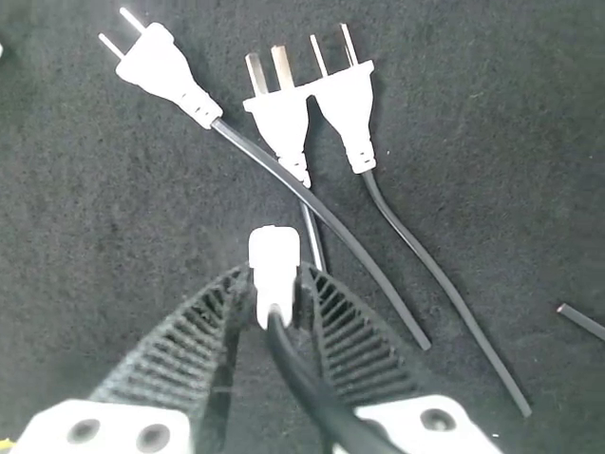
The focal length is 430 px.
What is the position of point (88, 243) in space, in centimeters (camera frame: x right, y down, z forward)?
(-9.1, 0.7, 18.4)

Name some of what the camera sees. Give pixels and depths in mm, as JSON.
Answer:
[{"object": "white plug", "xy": [274, 269], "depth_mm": 125}, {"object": "round-prong plug", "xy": [160, 65], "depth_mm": 157}]

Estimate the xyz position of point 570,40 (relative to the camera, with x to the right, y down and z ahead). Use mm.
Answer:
(98, -69, 158)

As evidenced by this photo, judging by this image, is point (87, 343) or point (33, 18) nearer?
point (33, 18)

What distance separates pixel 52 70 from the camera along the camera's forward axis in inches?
6.69

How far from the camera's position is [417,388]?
0.09m

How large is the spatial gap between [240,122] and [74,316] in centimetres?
11.3

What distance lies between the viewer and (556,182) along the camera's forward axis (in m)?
0.17

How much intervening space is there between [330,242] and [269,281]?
0.188 ft

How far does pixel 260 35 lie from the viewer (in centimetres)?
16.3

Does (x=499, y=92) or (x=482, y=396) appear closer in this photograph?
(x=499, y=92)

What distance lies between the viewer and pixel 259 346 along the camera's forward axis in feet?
0.62

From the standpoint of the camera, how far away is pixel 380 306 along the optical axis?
18.1 cm

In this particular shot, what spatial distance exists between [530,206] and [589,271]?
0.118ft

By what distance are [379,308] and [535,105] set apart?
0.10 meters

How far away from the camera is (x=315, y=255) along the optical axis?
177 mm

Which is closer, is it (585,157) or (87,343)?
(585,157)

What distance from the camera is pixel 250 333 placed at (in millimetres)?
187
